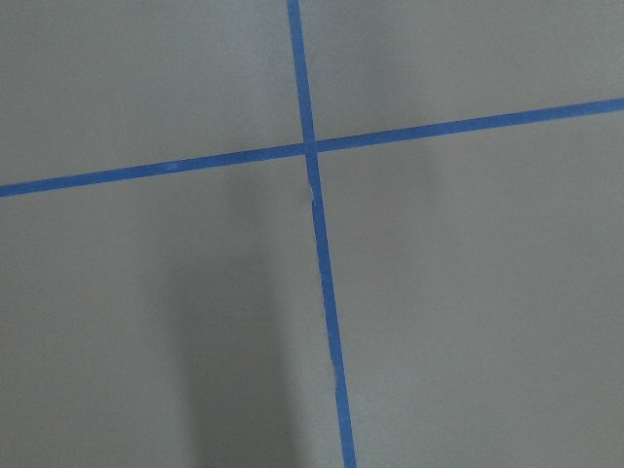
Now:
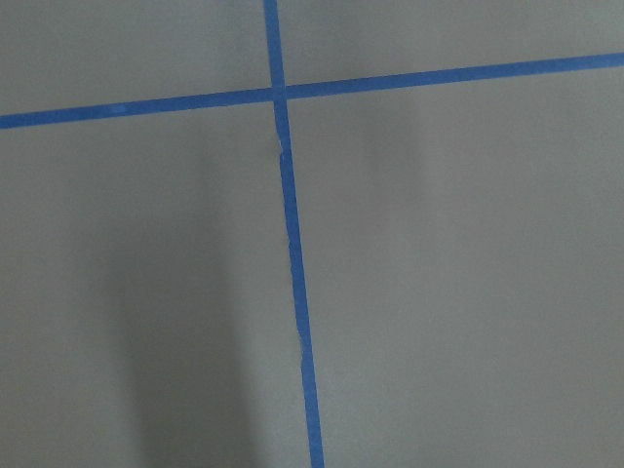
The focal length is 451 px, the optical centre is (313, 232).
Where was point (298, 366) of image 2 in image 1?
[333, 393]
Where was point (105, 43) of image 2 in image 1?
[161, 111]
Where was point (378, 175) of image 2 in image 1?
[401, 217]
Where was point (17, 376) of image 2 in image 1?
[83, 403]
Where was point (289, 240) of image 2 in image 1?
[321, 277]
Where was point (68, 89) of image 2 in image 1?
[130, 151]
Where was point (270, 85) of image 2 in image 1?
[302, 141]
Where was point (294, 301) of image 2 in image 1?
[328, 333]
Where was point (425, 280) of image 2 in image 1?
[449, 312]
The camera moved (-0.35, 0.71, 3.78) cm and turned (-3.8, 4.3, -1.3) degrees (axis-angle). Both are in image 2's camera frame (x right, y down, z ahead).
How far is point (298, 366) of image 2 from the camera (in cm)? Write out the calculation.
Same point in image 1: (333, 393)
Lens distortion: small
Corrected for the turn = (333, 393) rotated by (3.8, -4.3, 1.3) degrees = (296, 360)
Shift in y = 360 - 366 = -6 px, too small to triangulate
Depth ≈ 34.5 cm
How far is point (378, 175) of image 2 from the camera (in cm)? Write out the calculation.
Same point in image 1: (401, 217)
Lens distortion: small
Corrected for the turn = (401, 217) rotated by (3.8, -4.3, 1.3) degrees = (367, 189)
Shift in y = 189 - 175 = 14 px
Pixels from centre = 189 - 232 = -43 px
Depth = (focal length × move down - pixels from centre × move ahead) / shift = (451 × 0.71 - (-43) × 3.78) / 14 = (320.21 - (-162.54)) / 14 = 482.75 / 14 = 34.5 cm
